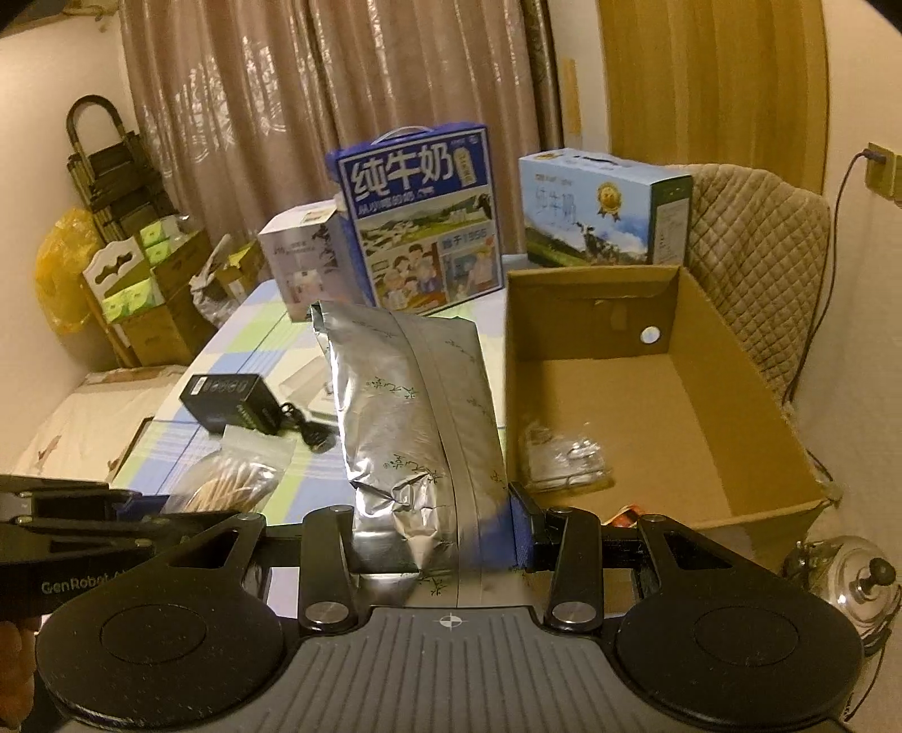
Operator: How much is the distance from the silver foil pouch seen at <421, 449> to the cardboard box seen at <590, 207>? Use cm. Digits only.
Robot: 58.5
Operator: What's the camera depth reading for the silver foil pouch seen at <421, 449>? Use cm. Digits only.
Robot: 11.8
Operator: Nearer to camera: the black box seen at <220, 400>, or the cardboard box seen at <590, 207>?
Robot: black box
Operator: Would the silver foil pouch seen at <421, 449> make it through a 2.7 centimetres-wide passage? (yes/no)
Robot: No
